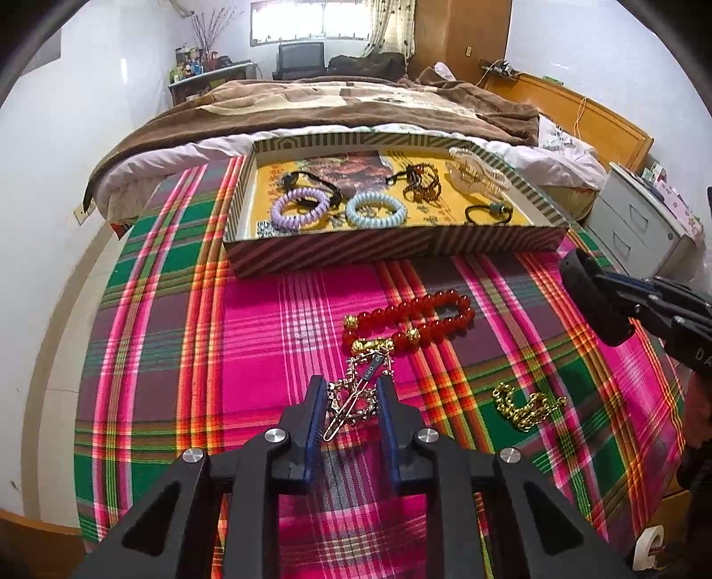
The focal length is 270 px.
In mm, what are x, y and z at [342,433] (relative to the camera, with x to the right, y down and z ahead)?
(-5, 62, 131)

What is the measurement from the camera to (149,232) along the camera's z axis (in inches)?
9.04

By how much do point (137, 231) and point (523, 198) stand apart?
0.467m

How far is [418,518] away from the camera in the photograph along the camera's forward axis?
0.104 metres

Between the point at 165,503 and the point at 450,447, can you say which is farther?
the point at 450,447

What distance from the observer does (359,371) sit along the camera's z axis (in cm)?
15.2

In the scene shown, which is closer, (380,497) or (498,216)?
(380,497)

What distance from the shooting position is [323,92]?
0.879m

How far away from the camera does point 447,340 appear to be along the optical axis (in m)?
0.168

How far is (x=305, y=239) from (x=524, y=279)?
187 mm

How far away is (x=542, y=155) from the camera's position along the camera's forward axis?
666 mm

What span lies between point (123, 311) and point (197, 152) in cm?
54.3

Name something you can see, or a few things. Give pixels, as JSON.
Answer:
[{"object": "blown-out window", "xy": [306, 20]}]

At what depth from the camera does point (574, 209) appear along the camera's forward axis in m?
0.754

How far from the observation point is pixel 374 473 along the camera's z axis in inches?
4.66

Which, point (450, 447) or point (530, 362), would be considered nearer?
point (450, 447)

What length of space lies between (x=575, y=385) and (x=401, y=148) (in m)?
0.364

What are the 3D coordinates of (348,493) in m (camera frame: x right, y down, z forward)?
(-0.002, 0.088, 0.112)
